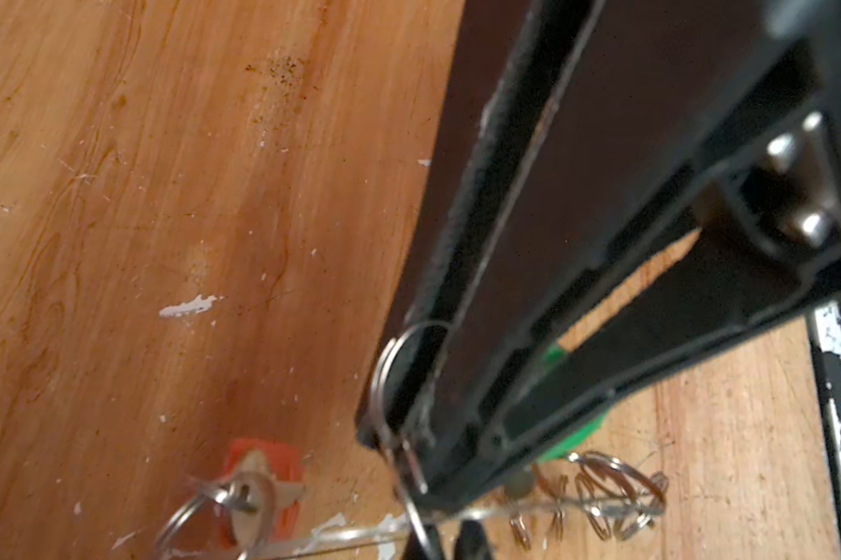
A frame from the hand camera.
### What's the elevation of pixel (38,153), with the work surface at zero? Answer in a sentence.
Pixel (38,153) is 0.0 centimeters above the work surface.

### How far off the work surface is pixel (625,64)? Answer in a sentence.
Relative to the work surface, the height of pixel (625,64) is 23.0 centimeters.

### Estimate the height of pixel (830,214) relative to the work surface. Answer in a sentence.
Pixel (830,214) is 20.7 centimeters above the work surface.

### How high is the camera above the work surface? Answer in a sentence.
The camera is 28.5 centimeters above the work surface.

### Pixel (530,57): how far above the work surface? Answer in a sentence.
Measured up from the work surface, pixel (530,57) is at 22.0 centimeters.

